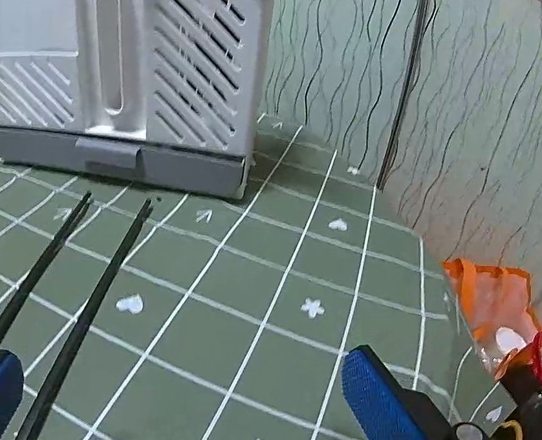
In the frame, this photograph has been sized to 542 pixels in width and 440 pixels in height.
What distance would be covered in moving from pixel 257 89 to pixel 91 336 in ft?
0.64

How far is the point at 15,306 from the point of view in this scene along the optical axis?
0.633 ft

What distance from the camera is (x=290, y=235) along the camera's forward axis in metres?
0.30

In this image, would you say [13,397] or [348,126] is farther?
[348,126]

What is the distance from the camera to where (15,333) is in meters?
0.18

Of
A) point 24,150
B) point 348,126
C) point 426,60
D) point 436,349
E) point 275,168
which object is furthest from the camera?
point 348,126

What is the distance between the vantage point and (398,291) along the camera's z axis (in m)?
0.27

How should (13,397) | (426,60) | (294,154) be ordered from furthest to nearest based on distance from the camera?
(426,60), (294,154), (13,397)

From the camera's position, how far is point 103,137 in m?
0.30

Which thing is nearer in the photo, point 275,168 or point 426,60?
point 275,168

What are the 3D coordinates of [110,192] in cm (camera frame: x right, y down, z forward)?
(-12.7, -2.4, 30.1)

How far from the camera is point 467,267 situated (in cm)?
56.8

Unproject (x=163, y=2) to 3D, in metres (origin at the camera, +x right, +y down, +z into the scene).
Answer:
(-0.064, -0.147, 0.230)

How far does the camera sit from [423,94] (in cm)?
60.4

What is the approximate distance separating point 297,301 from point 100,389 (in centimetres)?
12.9

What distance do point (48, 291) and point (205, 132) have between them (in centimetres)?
15.9

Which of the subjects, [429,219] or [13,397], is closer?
[13,397]

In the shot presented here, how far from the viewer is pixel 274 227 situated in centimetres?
30.3

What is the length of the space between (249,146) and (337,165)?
0.14 m

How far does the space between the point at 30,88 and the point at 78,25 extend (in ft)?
0.24

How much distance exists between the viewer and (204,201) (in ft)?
1.02

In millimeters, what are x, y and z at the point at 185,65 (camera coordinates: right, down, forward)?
(-55, -108, 258)

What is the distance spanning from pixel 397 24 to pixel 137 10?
0.47m
